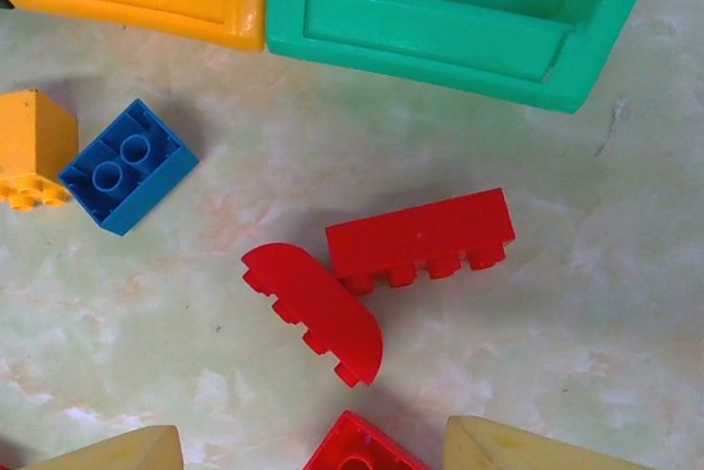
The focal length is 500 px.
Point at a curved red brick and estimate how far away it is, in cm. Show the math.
Location: (313, 312)
Endpoints: (258, 247), (378, 368)
Span in pixels = √((378 − 258)² + (368 − 247)²) = 170 px
Real span ≈ 6.0 cm
Distance from the camera = focal length × real span ÷ span in pixels = 500 × 6.0 ÷ 170 = 17.6 cm
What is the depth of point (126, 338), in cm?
21.5
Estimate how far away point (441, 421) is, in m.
0.192
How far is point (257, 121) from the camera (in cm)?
22.5
